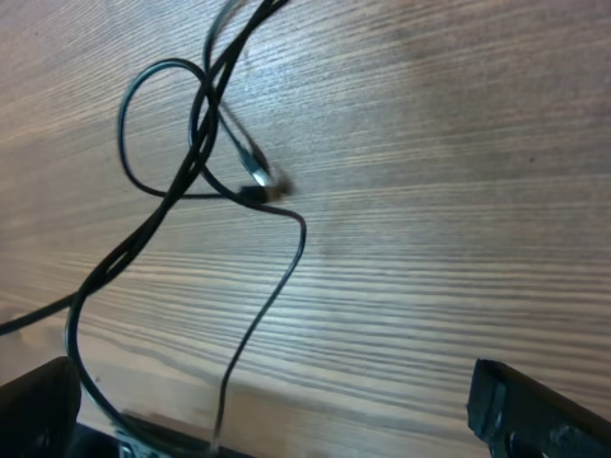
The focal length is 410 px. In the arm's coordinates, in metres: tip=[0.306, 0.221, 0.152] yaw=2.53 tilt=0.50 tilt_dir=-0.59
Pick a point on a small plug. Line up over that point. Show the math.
Small plug: at (253, 192)
Going straight down, the gripper lands at: (427, 182)
Offset right in the picture ≈ -0.112 m
Offset up in the picture ≈ -0.027 m
Picture right, in the arm's axes = (cos(yaw), sin(yaw)) = (cos(2.53), sin(2.53)) = (-0.819, 0.574)
Picture up, in the arm's axes = (-sin(yaw), cos(yaw)) = (-0.574, -0.819)
Move = offset right × picture right + offset up × picture up = -0.112 × (-0.819, 0.574) + (-0.027) × (-0.574, -0.819) = (0.107, -0.042) m
New position = tip + move = (0.306, 0.221) + (0.107, -0.042) = (0.413, 0.179) m
Length of the move = √(0.107² + (-0.042)²) = 0.115 m
Already lined up (within 0.02 m)? 0.115 ≥ 0.02, so no
